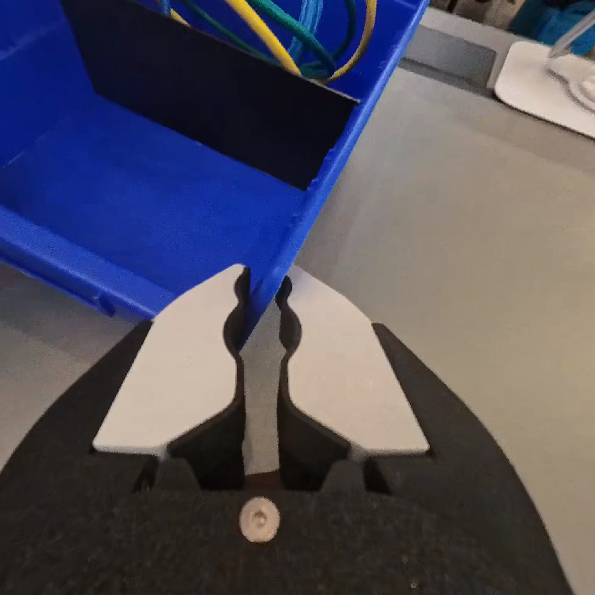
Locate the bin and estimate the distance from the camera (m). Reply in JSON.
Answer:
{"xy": [41, 240], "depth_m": 0.125}

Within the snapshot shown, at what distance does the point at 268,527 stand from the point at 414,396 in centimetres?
4.2

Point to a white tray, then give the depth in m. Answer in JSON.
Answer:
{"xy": [570, 113], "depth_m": 0.379}

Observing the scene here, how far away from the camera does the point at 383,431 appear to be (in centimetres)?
6.9

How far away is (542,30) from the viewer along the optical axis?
65.62 inches

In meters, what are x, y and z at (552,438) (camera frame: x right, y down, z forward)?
(0.143, 0.079, 0.205)

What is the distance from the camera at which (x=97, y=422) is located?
0.063m

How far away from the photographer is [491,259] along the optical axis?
0.264m

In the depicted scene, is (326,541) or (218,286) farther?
(218,286)

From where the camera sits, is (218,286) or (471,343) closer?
(218,286)

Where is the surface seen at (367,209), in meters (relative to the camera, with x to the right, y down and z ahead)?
(0.053, -0.071, 0.267)

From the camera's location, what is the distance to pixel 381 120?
327 millimetres

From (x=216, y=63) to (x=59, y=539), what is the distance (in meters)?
0.217

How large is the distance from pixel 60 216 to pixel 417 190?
0.269 meters

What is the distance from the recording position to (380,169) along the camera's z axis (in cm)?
29.2

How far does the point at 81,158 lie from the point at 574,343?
0.355 meters

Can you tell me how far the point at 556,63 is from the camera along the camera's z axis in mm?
420

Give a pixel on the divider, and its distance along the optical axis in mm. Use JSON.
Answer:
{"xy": [210, 92], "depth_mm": 197}

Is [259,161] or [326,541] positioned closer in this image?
[326,541]

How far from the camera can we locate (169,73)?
197 millimetres
